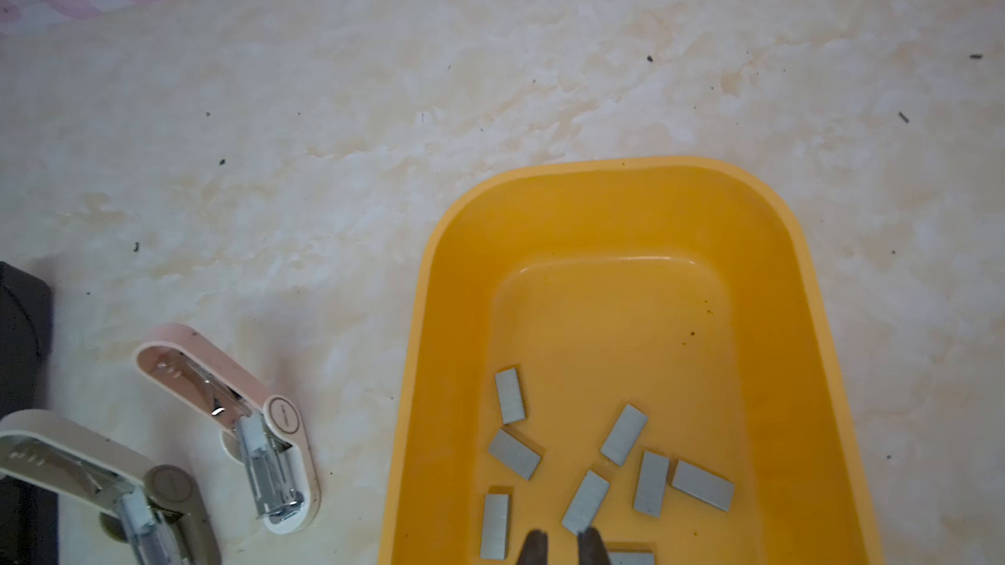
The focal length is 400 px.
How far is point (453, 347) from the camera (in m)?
0.200
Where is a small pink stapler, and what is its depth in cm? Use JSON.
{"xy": [182, 360], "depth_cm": 18.3}
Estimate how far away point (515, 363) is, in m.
0.226
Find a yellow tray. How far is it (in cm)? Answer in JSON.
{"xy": [624, 278], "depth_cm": 23.3}
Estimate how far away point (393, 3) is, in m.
0.348
